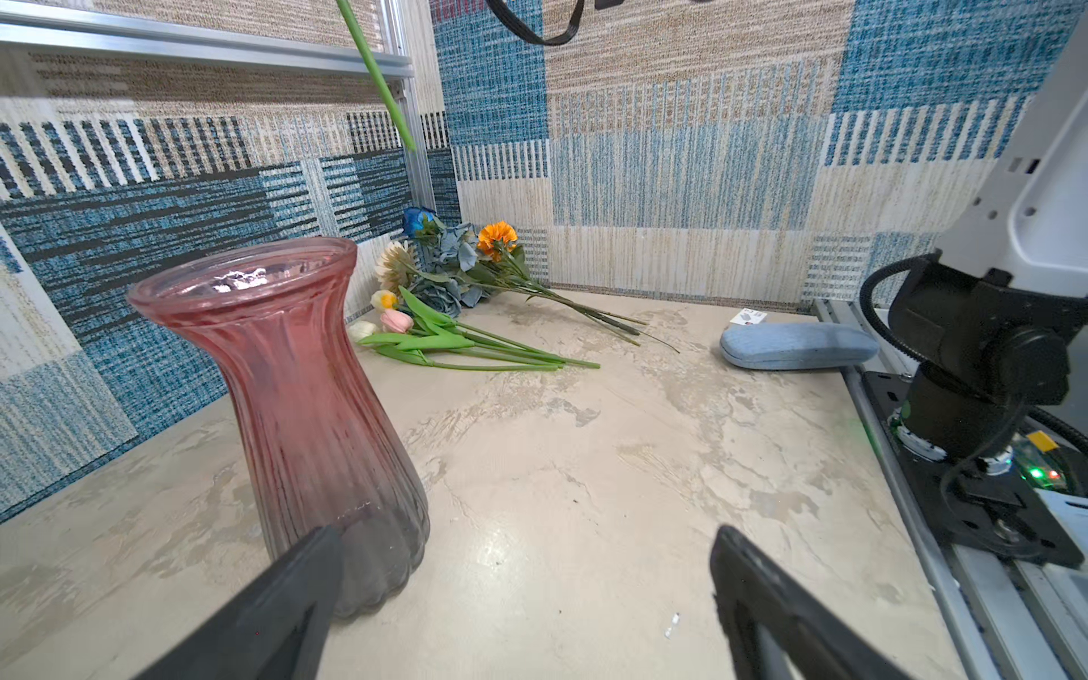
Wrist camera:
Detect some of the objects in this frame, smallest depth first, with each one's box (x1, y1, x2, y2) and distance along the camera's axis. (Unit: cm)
pink glass vase: [128, 237, 430, 617], 21.2 cm
blue artificial flower: [457, 241, 478, 271], 63.0 cm
blue artificial flower: [410, 277, 461, 317], 63.3 cm
blue artificial flower: [436, 224, 468, 264], 63.4 cm
cream artificial flower: [375, 241, 416, 291], 66.0 cm
orange artificial flower: [478, 222, 517, 262], 66.1 cm
blue artificial flower: [403, 207, 436, 239], 73.4 cm

